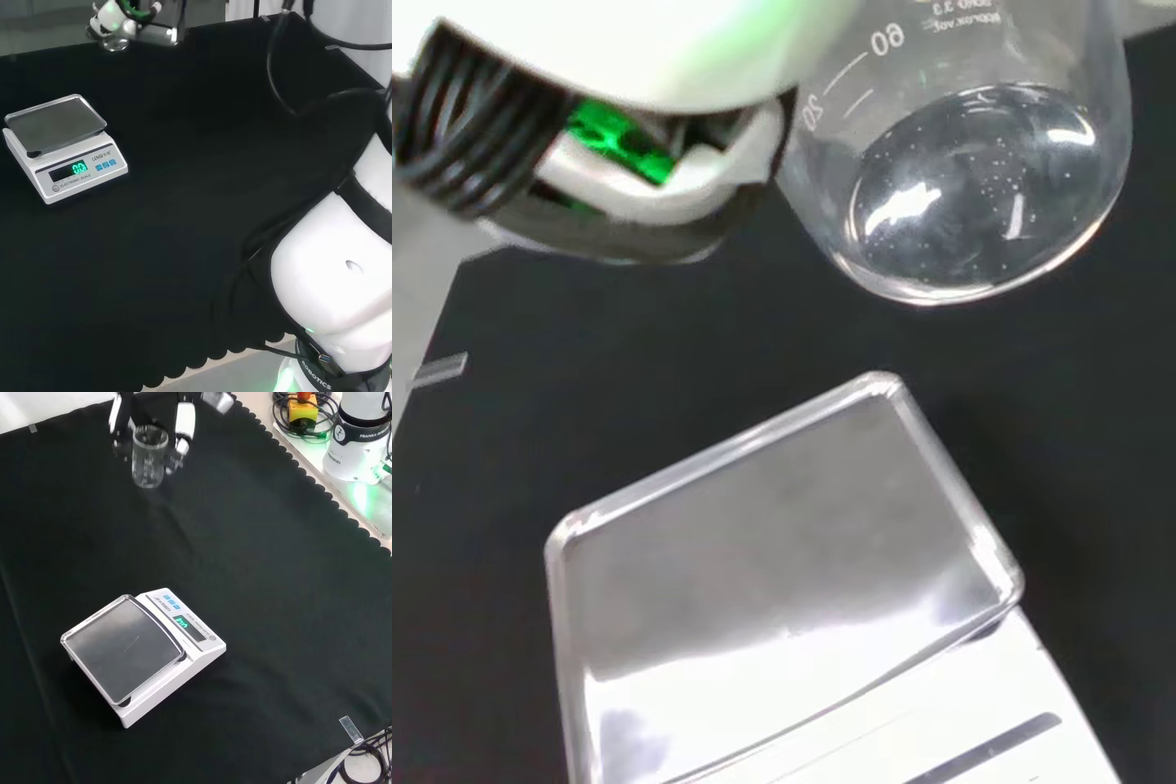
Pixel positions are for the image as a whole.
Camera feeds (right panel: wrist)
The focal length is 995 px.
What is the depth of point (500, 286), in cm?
77.5
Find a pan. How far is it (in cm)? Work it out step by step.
Position in the image: (778, 564)
Edge pixels: (559, 683), (968, 486)
Span in pixels = √((968 − 559)² + (683 − 486)²) = 454 px
Physical span ≈ 18.7 cm
Depth = focal length × physical span / span in pixels = 995 × 18.7 / 454 = 41.0 cm
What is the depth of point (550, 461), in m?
0.60
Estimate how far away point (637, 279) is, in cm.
70.5
